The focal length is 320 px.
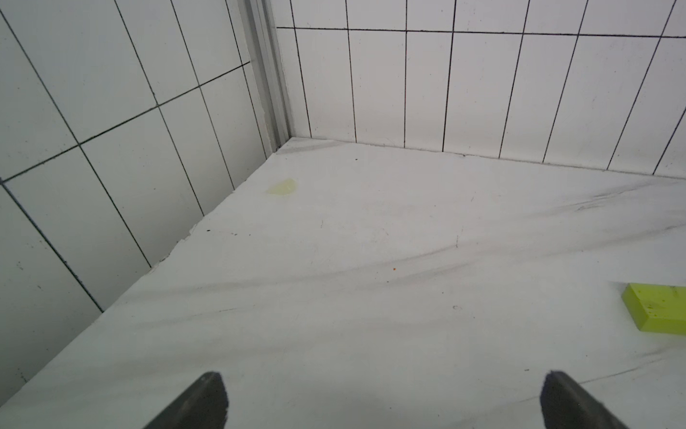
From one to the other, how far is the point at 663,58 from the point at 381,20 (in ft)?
0.99

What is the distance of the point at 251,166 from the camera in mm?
484

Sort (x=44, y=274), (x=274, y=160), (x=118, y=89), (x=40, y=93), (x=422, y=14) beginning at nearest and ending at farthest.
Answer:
(x=40, y=93)
(x=44, y=274)
(x=118, y=89)
(x=422, y=14)
(x=274, y=160)

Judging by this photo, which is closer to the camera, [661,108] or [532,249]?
[532,249]

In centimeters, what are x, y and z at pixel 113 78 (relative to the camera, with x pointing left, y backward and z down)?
(19.6, -30.1, -11.0)

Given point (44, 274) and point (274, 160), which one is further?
point (274, 160)

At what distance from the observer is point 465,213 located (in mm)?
315

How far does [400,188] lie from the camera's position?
359 mm

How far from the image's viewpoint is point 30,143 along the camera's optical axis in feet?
0.84

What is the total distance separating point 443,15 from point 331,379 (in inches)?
14.32

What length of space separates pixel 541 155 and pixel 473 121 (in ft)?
0.32

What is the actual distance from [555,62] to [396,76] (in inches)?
7.24

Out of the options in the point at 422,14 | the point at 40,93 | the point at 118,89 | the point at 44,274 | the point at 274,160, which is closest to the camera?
the point at 40,93

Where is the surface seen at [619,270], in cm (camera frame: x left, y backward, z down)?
(-22.3, -24.3, 4.3)

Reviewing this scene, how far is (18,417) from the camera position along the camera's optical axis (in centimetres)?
22.4

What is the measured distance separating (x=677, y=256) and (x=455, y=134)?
25.5 cm

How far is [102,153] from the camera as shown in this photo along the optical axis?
30.1cm

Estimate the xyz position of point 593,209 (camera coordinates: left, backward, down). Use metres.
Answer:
(-0.248, -0.298, -0.005)

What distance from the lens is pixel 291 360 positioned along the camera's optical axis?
22.6 centimetres

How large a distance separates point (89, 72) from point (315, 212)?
0.703 ft

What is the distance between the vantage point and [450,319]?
0.762ft

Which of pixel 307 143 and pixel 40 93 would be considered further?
pixel 307 143

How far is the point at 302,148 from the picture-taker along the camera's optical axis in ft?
1.48
